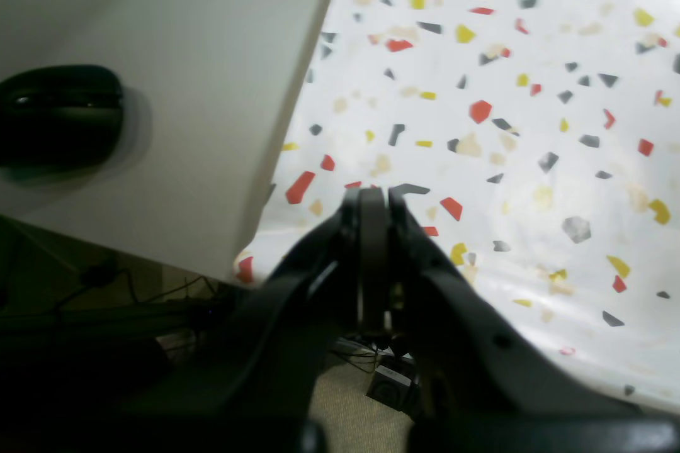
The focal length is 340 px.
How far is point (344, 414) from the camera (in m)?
0.890
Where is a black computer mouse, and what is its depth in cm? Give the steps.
Position in the image: (48, 117)
Edge pixels: (45, 67), (52, 176)
Apparent span = √((52 - 45)² + (176 - 67)²) = 109 px
Physical span ≈ 6.9 cm
Depth = focal length · physical span / apparent span = 340 · 6.9 / 109 = 21.5 cm
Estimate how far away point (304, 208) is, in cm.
19.6
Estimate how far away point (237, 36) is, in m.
0.225
